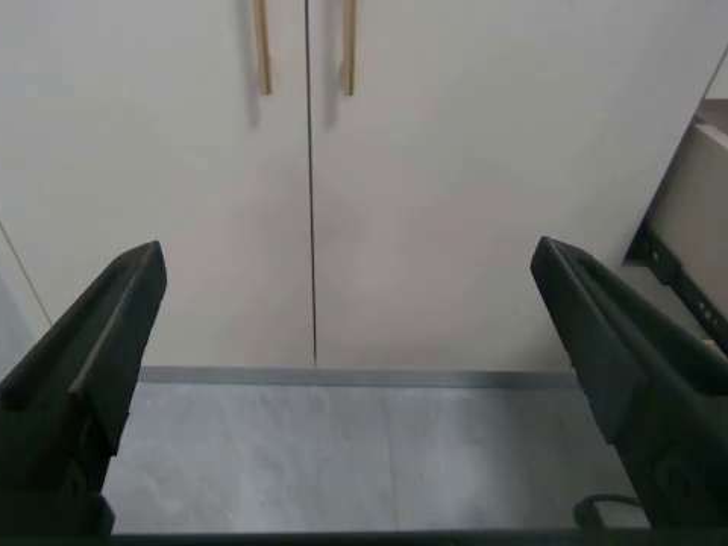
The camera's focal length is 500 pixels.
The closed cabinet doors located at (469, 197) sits 54.3 centimetres from the camera.
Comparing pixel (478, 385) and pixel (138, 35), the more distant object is pixel (478, 385).
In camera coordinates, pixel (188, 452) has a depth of 73.3 centimetres.
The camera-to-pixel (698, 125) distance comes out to 51.6 centimetres.
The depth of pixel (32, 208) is 51.8 centimetres.
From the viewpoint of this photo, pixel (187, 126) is 47.1 centimetres away.
